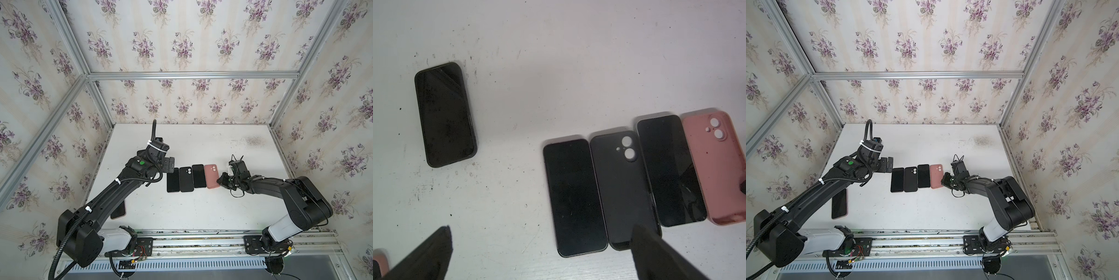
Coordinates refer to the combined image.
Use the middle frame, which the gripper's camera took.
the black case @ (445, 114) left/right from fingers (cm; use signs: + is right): -14.8
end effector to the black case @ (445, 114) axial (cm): 21.0
